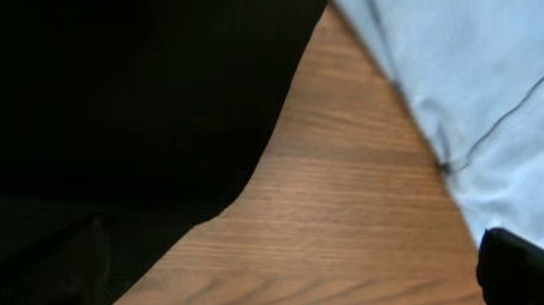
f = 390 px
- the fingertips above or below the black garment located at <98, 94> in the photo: Below
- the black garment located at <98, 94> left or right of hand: Left
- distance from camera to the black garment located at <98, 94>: 17.2 cm
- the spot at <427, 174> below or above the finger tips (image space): Above
